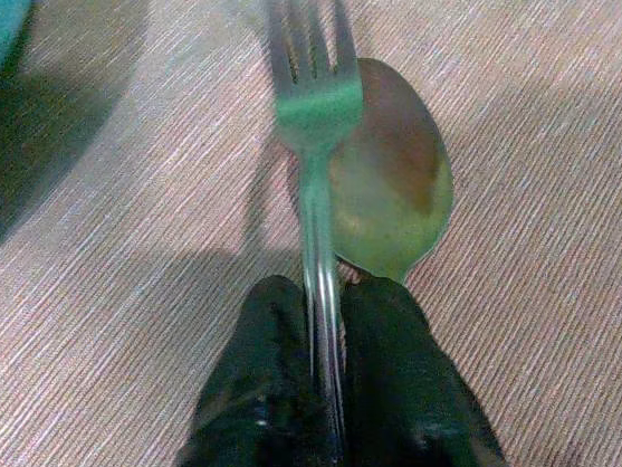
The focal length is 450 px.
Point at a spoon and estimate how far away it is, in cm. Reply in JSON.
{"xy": [391, 173], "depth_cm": 11.0}
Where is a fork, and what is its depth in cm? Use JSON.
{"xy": [318, 97], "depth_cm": 12.0}
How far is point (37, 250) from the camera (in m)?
0.114
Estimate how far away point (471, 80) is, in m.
0.125
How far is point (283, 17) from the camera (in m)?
0.129
